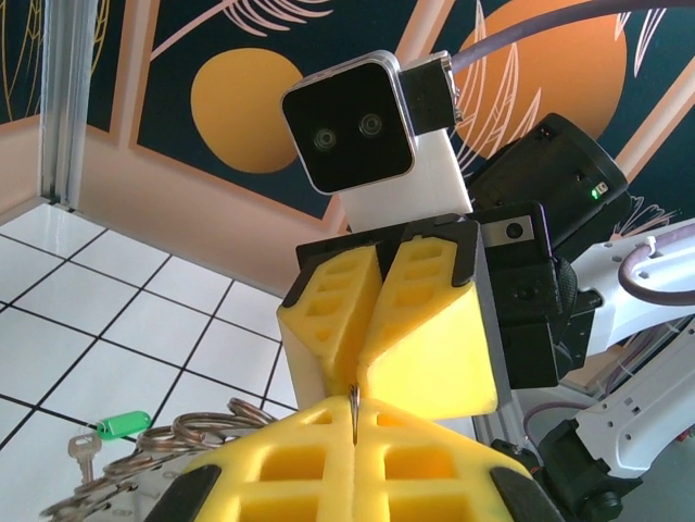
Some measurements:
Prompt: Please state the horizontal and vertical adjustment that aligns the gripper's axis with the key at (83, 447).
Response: left 24.0 centimetres / down 24.8 centimetres

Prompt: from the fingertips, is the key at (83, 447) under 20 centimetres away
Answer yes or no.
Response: no

